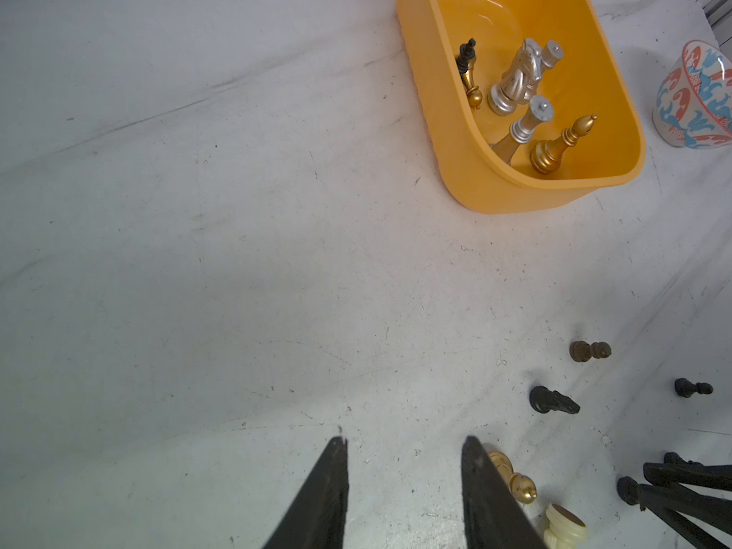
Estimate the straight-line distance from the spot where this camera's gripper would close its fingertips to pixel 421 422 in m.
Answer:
0.11

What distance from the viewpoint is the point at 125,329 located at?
17.3 centimetres

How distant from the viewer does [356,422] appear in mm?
185

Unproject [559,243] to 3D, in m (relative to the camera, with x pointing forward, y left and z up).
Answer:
(0.254, -0.170, 0.025)

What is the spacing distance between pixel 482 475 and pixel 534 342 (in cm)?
18.2

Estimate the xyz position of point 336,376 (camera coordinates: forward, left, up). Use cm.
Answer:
(18.9, 1.7, -5.8)

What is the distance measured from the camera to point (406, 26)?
0.812 ft

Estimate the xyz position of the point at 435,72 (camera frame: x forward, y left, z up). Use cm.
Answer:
(21.1, -4.9, 13.1)

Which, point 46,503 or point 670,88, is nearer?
point 46,503

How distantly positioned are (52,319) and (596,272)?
0.37 meters

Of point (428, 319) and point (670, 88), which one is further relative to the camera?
point (670, 88)

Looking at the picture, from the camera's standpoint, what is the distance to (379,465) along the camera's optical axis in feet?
0.60

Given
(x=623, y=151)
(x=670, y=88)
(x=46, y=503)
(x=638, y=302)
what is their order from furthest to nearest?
(x=670, y=88)
(x=638, y=302)
(x=623, y=151)
(x=46, y=503)

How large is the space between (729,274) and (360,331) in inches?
16.56

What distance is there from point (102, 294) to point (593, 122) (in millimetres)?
336

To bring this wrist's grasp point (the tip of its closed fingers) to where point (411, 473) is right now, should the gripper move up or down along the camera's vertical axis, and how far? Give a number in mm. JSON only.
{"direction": "down", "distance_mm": 62}

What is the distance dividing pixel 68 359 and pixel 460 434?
21.6 centimetres

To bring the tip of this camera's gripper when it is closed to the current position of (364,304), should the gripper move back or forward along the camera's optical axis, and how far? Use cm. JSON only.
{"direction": "forward", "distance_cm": 10.9}

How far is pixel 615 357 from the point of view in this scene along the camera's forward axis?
24.0cm

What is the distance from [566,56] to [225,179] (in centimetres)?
30.6

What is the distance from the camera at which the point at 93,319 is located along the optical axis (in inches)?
6.75

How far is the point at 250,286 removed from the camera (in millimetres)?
191

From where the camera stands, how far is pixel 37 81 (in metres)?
0.19

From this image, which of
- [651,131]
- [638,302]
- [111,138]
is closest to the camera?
[111,138]

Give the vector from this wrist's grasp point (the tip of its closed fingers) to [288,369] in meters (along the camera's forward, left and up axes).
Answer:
(0.090, 0.054, -0.001)

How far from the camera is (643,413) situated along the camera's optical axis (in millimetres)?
232

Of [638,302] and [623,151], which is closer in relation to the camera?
[623,151]
